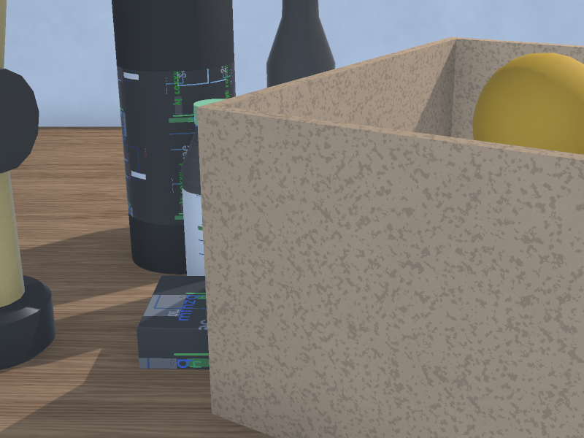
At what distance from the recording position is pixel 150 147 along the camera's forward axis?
0.618 m

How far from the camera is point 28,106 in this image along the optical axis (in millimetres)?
495

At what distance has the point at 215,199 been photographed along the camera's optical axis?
417mm

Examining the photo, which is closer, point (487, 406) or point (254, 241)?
point (487, 406)

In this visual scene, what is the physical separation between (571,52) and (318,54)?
21.4 centimetres

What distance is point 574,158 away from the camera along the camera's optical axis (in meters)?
0.312

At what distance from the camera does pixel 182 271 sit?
64.7cm

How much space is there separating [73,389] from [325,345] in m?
0.170

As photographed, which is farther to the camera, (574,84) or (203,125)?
(574,84)

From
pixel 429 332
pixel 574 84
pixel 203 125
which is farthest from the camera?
pixel 574 84

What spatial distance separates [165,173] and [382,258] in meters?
0.287

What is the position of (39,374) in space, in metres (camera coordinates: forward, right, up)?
(0.506, -0.151, -0.093)

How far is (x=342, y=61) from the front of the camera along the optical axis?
3.594ft

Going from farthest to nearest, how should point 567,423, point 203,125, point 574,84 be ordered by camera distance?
point 574,84 > point 203,125 > point 567,423

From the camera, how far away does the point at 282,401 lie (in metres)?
0.431

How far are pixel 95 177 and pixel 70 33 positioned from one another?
0.290m

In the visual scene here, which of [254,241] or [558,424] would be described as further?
[254,241]

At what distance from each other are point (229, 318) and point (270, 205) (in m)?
0.072

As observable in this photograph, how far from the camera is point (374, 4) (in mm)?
1070

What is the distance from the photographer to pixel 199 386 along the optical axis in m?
0.491

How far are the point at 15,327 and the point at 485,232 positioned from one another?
29.9cm

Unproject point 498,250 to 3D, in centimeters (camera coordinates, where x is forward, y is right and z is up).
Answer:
(34.0, 8.3, -1.2)

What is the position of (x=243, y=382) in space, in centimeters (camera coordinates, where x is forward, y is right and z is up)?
(44.3, -2.5, -8.6)
